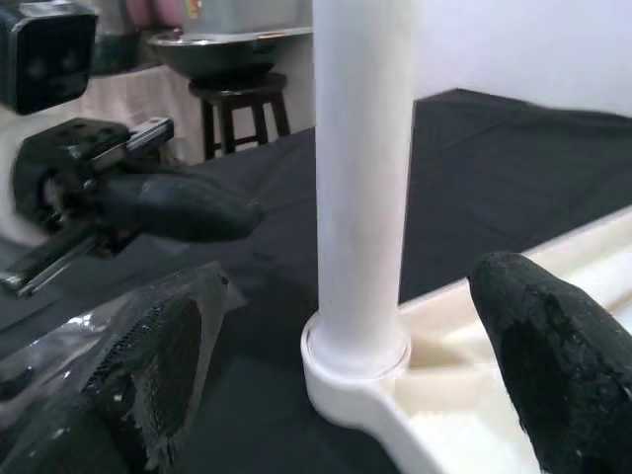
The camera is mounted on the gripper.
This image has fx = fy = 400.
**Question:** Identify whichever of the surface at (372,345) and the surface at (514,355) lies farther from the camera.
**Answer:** the surface at (372,345)

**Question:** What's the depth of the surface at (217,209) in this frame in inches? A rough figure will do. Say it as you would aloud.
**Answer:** seven inches

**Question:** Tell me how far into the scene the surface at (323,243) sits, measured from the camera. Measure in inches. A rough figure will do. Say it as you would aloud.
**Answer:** seven inches

